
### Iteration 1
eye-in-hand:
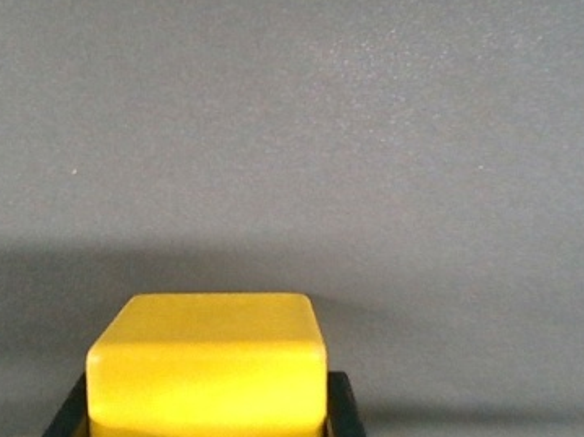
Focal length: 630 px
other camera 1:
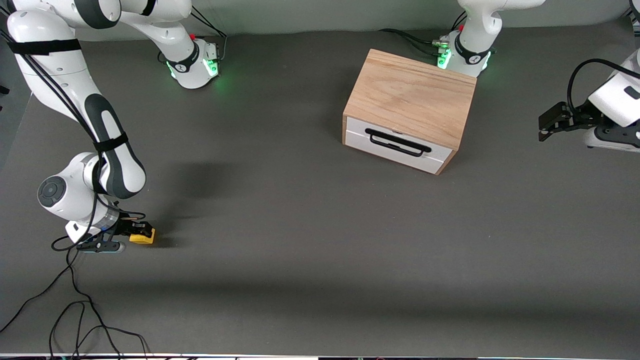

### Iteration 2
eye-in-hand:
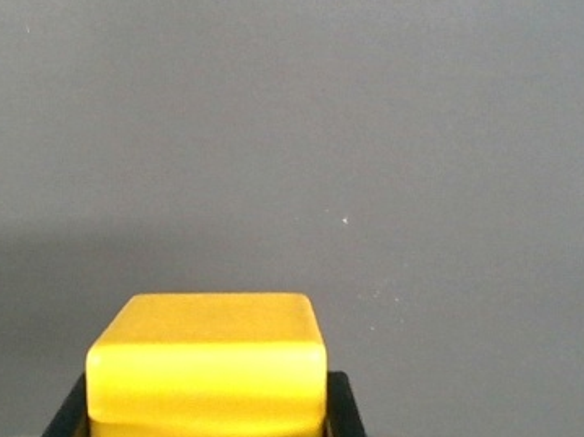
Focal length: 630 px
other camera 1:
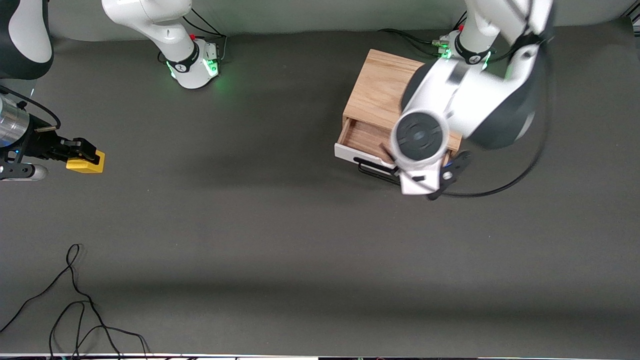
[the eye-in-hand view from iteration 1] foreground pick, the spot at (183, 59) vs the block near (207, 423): The block near (207, 423)
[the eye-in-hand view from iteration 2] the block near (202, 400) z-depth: 13cm
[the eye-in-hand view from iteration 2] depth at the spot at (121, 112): 50cm
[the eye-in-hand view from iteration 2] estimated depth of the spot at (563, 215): 55cm
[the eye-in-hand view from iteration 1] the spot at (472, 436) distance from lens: 18cm
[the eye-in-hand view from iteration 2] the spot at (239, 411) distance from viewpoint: 13cm
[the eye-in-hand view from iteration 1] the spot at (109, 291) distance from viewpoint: 17cm
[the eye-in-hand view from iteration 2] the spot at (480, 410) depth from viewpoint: 60cm
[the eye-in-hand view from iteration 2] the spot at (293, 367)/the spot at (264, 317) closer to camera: The spot at (293, 367)
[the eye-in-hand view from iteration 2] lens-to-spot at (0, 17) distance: 48cm
